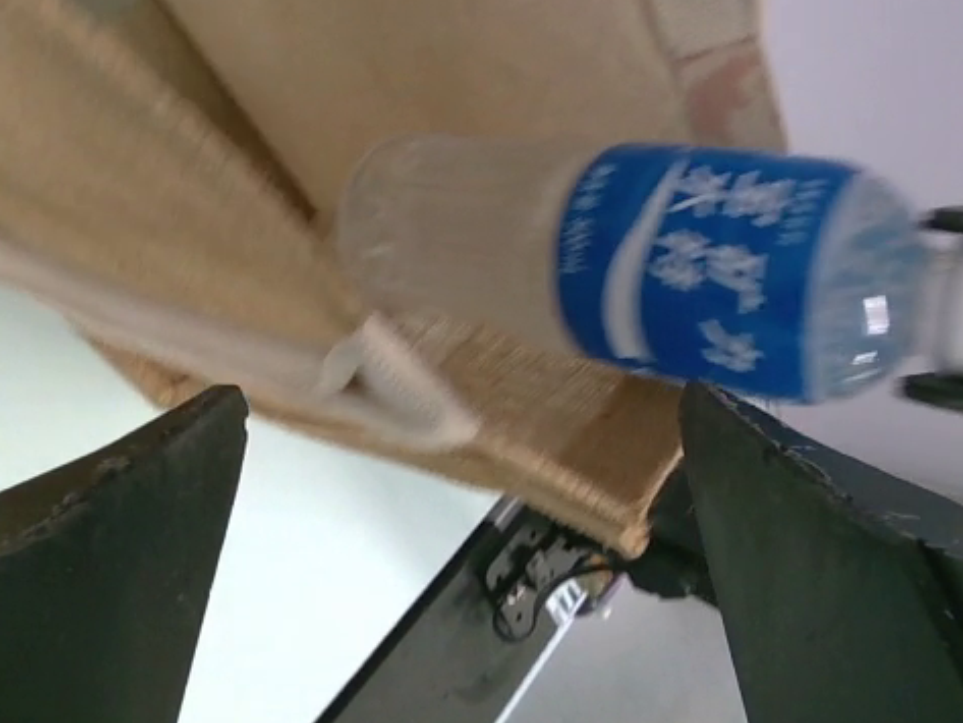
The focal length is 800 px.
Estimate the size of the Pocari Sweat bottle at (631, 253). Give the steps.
Real size ≈ 16.7 cm
Edges: (340, 210), (920, 297)
Apparent size = √((920 − 340)² + (297 − 210)²) = 586 px
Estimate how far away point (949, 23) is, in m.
0.546
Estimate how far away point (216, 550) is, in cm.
13.3
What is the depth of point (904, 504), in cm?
8.6
